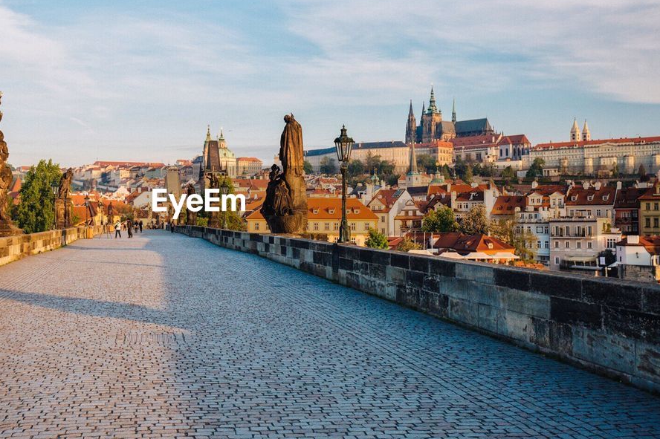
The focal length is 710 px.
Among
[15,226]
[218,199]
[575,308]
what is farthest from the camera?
[218,199]

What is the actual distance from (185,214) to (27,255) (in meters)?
40.9

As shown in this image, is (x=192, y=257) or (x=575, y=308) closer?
(x=575, y=308)

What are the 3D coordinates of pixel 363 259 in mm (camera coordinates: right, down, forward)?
(577, 698, 12542)

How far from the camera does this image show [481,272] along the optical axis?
8192 mm

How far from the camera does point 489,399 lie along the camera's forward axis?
547 centimetres

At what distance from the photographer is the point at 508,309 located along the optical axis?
7625 mm

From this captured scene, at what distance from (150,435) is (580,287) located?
3801 mm

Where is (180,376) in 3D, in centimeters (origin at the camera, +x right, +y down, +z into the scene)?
(-127, 134, 605)

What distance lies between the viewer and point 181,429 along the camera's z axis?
455 centimetres

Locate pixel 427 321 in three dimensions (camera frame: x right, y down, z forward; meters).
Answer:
(1.22, 1.28, 9.14)

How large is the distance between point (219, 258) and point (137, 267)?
433 centimetres

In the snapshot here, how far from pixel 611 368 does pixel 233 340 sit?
3758mm

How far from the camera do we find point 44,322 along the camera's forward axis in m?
8.92

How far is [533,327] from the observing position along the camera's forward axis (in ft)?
23.4

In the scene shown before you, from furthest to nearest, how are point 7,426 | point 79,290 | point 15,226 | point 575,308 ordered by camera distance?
point 15,226 → point 79,290 → point 575,308 → point 7,426

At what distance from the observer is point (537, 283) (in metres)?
6.95

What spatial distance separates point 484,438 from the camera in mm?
4540

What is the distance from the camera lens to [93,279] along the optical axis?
15.1 meters

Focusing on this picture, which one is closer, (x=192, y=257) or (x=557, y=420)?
(x=557, y=420)

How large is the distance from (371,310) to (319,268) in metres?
5.47

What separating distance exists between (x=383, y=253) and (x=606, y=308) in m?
5.74

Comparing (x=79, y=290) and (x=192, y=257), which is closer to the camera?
(x=79, y=290)
